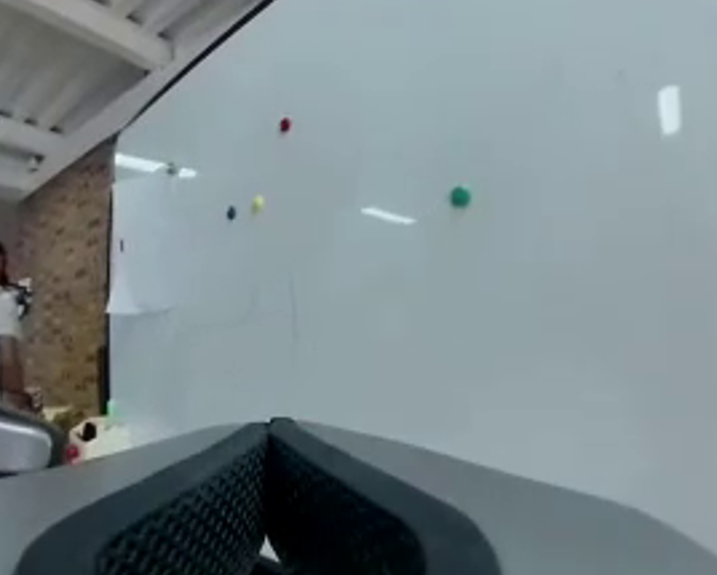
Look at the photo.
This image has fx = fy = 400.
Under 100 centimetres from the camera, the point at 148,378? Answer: yes
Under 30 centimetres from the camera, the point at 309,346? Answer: no
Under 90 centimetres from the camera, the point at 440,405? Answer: yes
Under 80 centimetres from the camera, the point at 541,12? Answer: yes
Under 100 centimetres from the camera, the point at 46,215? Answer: no
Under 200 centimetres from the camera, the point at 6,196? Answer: no
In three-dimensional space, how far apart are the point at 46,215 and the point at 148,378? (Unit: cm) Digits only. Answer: 285.6
